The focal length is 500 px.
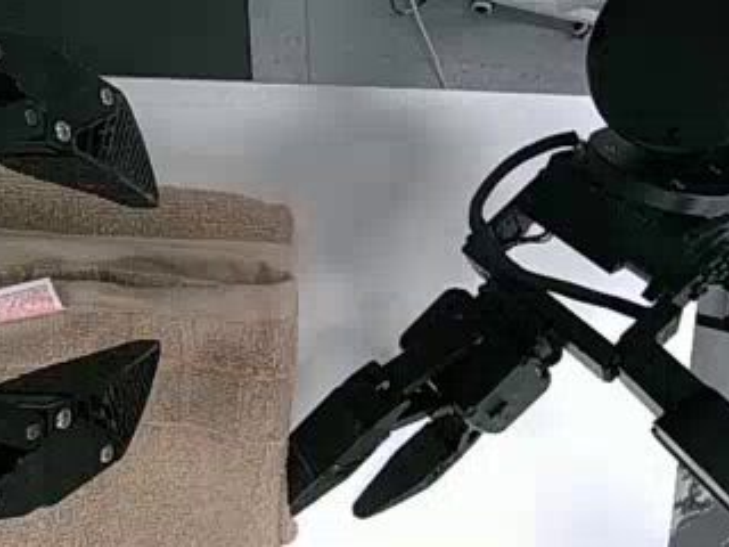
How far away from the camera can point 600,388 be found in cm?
50.8

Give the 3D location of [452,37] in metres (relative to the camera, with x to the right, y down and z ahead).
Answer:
(0.234, -0.638, 1.346)

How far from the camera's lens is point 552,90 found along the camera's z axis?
63.18 inches

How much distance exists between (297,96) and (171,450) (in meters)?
0.207

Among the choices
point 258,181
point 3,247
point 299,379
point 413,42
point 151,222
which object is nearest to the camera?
point 3,247

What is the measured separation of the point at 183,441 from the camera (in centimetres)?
25.2

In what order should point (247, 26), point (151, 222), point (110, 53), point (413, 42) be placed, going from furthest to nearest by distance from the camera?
point (413, 42)
point (247, 26)
point (110, 53)
point (151, 222)

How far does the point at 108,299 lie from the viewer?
0.228 meters

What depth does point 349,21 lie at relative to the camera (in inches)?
46.09

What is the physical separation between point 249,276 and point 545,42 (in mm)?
1596

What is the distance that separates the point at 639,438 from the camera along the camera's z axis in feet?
1.874

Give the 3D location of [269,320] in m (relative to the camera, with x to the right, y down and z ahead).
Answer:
(-0.051, 0.025, 0.262)

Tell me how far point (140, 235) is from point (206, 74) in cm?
54.2

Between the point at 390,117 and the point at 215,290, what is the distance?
0.161 m

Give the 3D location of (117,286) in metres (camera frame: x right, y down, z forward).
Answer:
(-0.120, 0.006, 0.231)

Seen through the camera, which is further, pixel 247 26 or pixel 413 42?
pixel 413 42

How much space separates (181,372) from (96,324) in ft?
0.155

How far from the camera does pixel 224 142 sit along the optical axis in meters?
0.265

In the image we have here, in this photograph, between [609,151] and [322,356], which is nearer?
[609,151]

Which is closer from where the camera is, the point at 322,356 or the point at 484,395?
the point at 484,395

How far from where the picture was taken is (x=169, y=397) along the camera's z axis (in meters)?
0.248

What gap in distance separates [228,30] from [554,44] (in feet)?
4.028

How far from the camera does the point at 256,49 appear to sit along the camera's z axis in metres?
1.064
